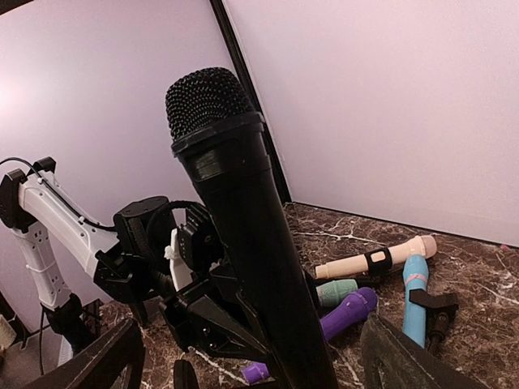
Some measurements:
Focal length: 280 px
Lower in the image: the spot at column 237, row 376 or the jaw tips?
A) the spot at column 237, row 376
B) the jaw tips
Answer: A) the spot at column 237, row 376
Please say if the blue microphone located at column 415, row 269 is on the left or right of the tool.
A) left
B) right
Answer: B) right
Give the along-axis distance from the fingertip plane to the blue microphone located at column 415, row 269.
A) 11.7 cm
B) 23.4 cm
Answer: B) 23.4 cm
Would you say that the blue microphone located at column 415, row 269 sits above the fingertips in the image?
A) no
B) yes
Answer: B) yes
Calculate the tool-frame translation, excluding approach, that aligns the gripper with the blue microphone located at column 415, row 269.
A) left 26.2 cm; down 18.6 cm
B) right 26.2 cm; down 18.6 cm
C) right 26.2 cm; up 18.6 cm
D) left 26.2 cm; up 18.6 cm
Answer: B) right 26.2 cm; down 18.6 cm
